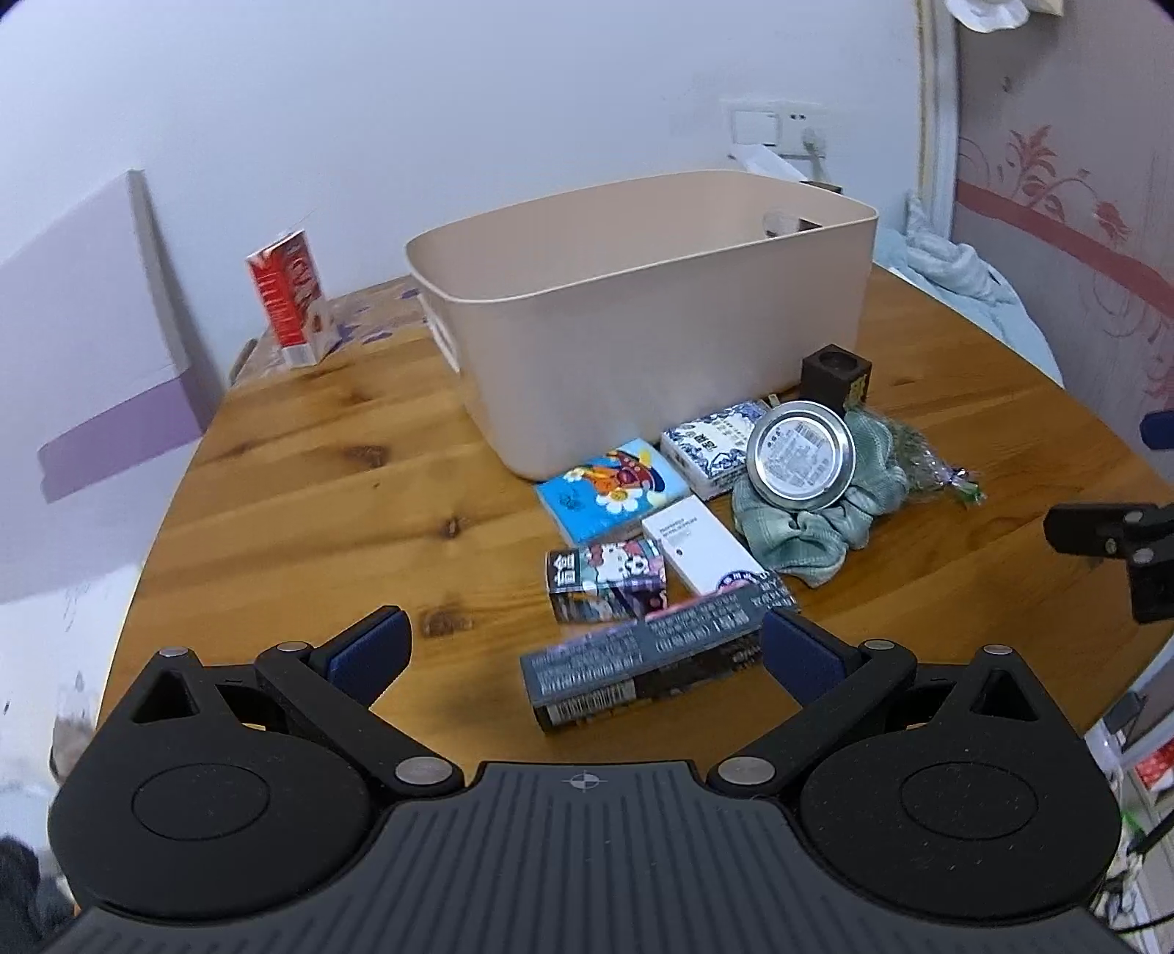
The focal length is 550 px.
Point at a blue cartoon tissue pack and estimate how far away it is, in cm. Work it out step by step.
Position in the image: (610, 489)
Endpoints: (554, 520), (669, 462)
Size in the image = √((669 − 554)² + (520 − 462)²) = 129 px
True size ≈ 6.8 cm
Distance from the camera = focal length × true size ÷ size in the image = 550 × 6.8 ÷ 129 = 29.0 cm
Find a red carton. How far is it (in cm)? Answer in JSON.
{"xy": [290, 298], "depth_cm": 45.4}
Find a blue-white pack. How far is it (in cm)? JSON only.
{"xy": [709, 445], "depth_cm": 29.0}
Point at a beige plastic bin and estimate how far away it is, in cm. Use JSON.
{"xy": [661, 309], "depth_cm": 25.5}
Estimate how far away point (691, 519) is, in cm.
26.2
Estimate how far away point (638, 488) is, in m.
0.273
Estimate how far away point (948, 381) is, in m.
0.351
